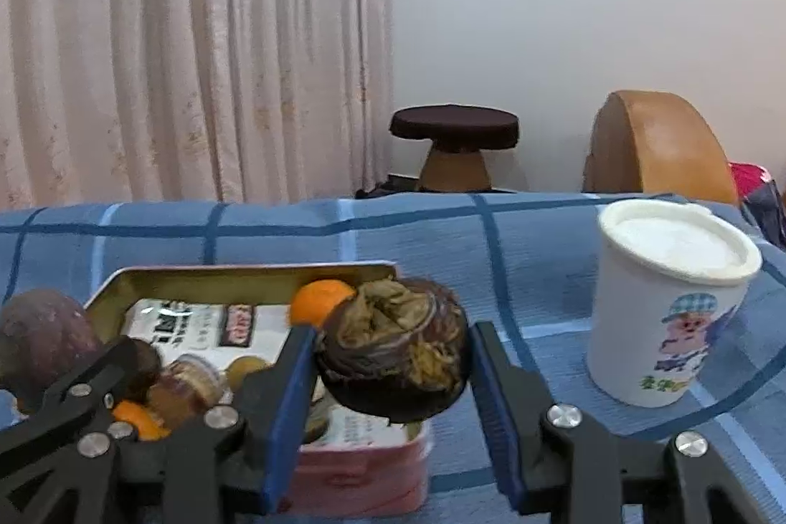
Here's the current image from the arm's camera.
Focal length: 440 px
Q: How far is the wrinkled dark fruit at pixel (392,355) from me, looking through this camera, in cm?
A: Approx. 10.1 cm.
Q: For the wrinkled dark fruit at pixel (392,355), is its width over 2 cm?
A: Yes.
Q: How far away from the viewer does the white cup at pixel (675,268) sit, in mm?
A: Approx. 167 mm.
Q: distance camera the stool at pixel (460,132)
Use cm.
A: Approx. 191.5 cm.
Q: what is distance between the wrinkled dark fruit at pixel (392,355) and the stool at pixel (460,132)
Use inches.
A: Approx. 74.5 in.
